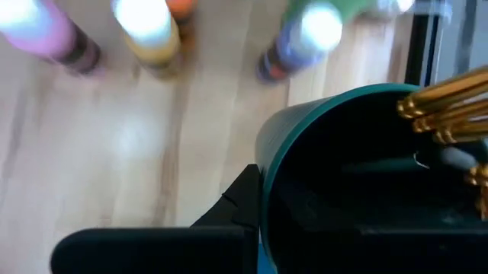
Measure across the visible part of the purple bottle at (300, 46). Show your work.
Physical size ≈ 3.2 cm
Edges: (283, 27), (315, 62)
Size in the image = √((315 - 283)² + (62 - 27)²) = 47 px
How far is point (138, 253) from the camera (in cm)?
3.4
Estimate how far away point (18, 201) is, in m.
0.201
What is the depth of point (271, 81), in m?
0.237
